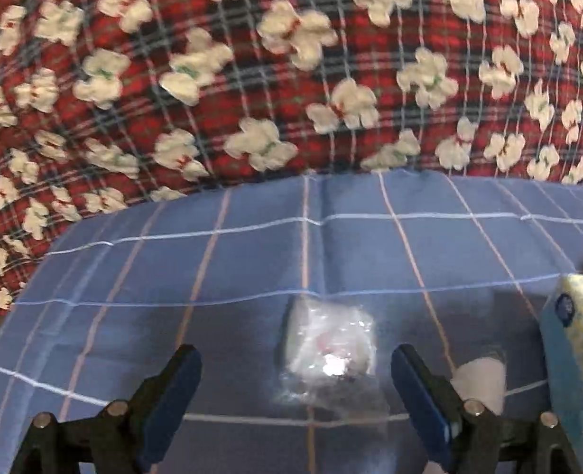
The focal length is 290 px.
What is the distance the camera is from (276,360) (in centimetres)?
16.3

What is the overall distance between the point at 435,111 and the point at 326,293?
25.0 centimetres

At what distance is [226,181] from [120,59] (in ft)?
0.65

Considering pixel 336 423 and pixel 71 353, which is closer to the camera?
pixel 336 423

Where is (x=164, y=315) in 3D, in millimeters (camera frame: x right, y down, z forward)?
(-99, 59, 203)

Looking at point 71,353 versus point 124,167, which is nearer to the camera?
point 71,353

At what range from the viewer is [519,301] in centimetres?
17.3

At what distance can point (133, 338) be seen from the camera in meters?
0.19

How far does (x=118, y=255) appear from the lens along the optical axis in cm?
27.5

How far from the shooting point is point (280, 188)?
1.079 ft

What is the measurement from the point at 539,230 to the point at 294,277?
0.28m

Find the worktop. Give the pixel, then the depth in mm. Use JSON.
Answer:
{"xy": [208, 280], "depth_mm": 230}

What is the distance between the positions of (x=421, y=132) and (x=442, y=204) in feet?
0.31

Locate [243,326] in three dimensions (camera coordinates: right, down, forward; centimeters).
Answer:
(-3.3, 6.0, 18.7)

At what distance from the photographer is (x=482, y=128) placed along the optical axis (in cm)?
29.8

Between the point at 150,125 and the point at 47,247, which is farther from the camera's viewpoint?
the point at 47,247

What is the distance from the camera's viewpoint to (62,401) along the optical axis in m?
0.14

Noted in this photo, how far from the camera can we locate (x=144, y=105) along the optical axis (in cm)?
26.2
